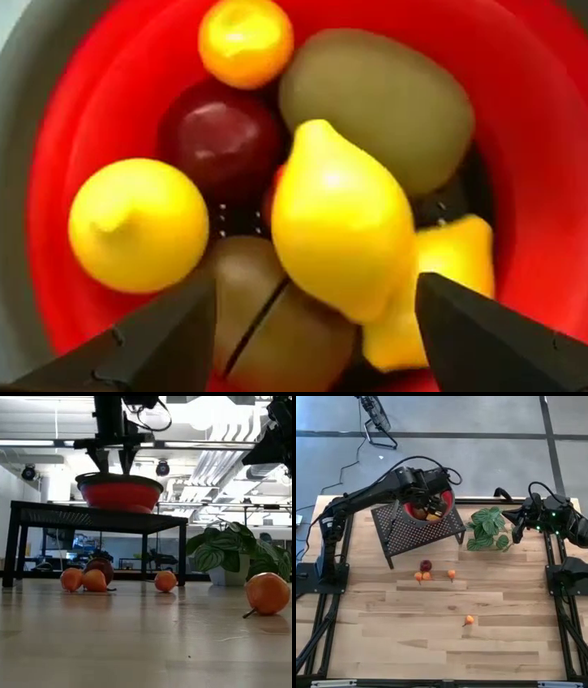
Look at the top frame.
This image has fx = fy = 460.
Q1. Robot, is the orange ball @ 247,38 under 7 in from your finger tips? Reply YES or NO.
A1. YES

